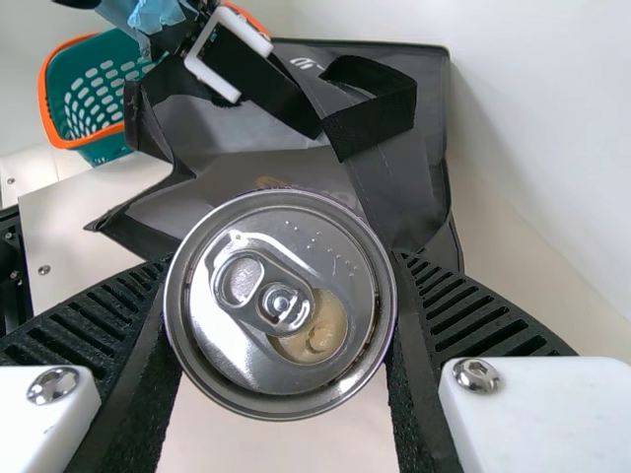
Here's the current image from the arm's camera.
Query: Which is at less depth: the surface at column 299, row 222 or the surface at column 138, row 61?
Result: It's the surface at column 299, row 222.
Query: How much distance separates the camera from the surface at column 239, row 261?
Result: It's 90 mm away.
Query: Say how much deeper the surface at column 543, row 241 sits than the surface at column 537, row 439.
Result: It's 431 mm deeper.
